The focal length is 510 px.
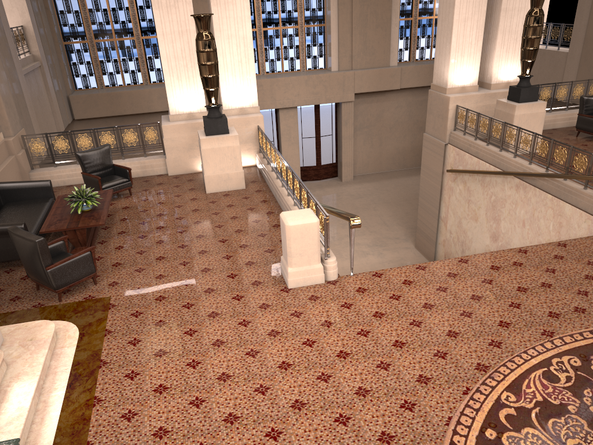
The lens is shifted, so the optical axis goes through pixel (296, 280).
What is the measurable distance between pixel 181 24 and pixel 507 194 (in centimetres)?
661

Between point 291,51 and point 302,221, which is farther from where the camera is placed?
point 291,51

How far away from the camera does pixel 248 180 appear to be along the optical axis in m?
9.54

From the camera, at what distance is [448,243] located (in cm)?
1173

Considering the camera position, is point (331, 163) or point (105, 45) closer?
point (105, 45)

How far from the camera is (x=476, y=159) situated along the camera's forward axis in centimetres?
1006

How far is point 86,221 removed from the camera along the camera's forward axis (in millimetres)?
6968

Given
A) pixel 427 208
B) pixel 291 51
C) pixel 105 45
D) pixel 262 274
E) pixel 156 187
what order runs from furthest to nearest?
pixel 291 51, pixel 105 45, pixel 427 208, pixel 156 187, pixel 262 274

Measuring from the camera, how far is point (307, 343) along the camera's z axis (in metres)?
5.03

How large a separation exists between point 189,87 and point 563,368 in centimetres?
806

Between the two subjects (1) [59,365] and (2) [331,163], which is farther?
(2) [331,163]

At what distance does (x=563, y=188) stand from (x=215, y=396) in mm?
6425

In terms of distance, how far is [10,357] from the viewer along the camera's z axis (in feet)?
15.8

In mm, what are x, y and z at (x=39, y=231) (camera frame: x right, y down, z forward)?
(-3402, -657, 6758)

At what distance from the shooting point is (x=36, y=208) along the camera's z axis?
298 inches

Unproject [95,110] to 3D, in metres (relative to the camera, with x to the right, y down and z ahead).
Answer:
(-6.03, -5.13, 15.33)

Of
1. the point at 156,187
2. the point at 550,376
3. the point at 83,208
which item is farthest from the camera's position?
the point at 156,187

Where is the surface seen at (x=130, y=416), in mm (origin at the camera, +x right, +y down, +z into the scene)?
(-1396, 1138, 4277)

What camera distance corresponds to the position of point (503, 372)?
14.9 ft

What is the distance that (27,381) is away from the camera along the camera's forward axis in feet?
14.8

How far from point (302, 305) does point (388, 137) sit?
14.3 m

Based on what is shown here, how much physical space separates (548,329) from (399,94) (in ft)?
47.8

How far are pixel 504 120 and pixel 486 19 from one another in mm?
2541
